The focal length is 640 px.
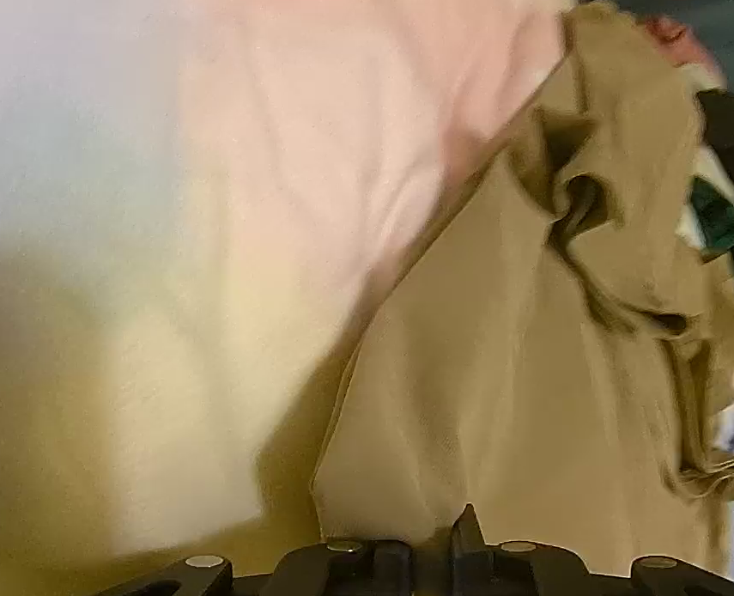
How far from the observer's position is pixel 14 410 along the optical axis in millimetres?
103

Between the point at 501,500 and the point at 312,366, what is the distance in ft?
0.222

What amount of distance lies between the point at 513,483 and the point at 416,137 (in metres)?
0.122

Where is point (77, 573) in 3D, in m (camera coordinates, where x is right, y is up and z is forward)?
(-0.056, -0.050, 0.102)

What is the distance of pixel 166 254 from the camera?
13.7cm

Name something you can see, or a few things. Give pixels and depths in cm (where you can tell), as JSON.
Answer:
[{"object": "pale pink sheet", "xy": [99, 49], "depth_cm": 13.5}, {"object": "tan garment", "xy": [511, 384]}]

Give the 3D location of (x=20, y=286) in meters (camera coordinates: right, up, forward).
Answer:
(-0.067, 0.004, 0.110)

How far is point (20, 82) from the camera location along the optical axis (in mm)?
118

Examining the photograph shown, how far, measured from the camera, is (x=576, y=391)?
0.206m

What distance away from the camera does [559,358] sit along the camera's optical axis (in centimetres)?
21.0

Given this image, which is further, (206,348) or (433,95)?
(433,95)

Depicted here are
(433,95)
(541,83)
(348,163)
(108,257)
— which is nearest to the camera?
(108,257)

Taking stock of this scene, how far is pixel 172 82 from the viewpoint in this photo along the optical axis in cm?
14.9

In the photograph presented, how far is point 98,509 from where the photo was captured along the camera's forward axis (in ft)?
0.358

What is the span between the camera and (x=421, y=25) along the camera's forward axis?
0.787 ft

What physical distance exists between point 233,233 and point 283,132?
38mm

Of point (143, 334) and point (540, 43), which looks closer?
point (143, 334)

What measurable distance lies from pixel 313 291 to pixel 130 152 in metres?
0.060
